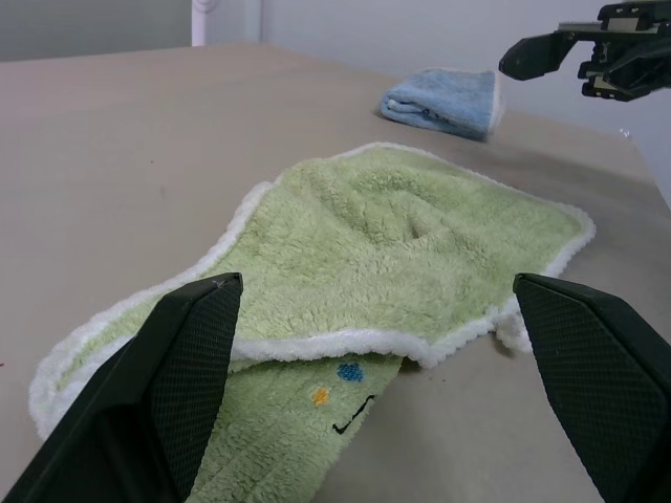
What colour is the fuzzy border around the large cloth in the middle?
White
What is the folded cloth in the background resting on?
The table
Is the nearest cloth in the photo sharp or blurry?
Sharp
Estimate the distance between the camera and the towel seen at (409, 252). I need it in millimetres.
216 millimetres
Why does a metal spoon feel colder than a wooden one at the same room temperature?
Metal conducts heat away from your hand faster than wood does.
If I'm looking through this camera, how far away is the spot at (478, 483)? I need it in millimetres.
140 millimetres
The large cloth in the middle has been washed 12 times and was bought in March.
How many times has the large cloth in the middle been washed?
12 times
